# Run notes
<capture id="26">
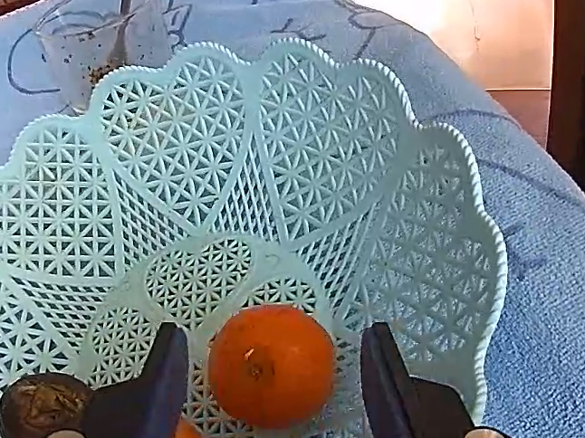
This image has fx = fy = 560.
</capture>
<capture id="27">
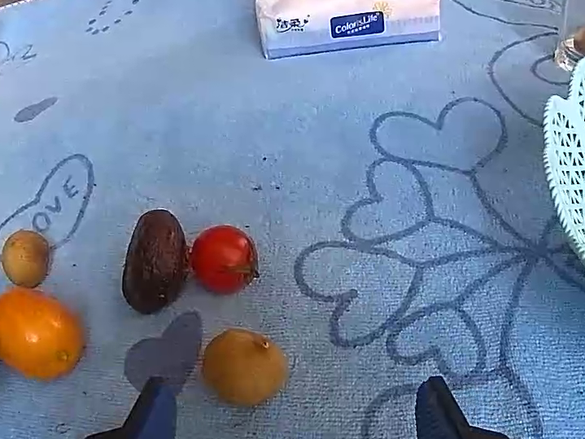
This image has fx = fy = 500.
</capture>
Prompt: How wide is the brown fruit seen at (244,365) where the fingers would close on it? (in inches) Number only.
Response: 1.2

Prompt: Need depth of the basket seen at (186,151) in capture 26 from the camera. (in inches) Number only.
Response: 9.4

